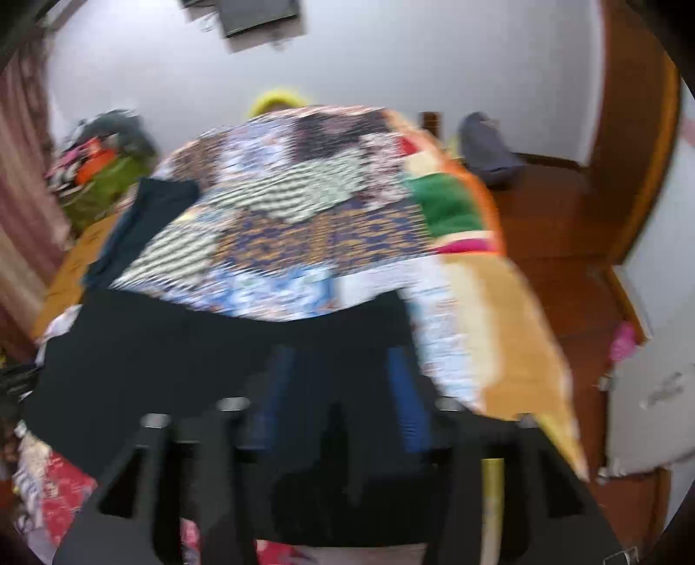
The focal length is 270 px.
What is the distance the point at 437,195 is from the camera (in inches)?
12.96

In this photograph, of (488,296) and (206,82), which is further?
(206,82)

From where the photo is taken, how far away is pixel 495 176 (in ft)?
3.638

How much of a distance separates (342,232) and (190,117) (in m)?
1.552

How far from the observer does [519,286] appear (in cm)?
22.4

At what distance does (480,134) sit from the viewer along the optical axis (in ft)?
3.693

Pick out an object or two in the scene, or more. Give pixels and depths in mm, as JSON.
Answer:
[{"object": "pants", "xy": [173, 347], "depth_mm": 211}, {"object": "grey bag", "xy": [486, 147], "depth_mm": 1101}]

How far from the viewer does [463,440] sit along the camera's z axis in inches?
2.40

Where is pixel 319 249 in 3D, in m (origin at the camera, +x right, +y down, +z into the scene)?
(-0.027, -0.050, 0.346)

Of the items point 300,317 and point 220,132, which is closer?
point 300,317

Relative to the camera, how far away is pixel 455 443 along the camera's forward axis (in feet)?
0.199

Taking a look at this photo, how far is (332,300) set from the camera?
26.0 cm

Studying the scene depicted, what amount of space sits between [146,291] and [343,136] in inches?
19.25

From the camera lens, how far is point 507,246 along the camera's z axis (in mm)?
983

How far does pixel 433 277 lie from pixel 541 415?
15.1cm

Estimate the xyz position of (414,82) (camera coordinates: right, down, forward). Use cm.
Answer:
(40.2, -110.9, 109.4)

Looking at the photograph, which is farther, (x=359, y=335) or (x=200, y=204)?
(x=200, y=204)

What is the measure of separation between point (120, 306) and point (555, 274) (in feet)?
4.344
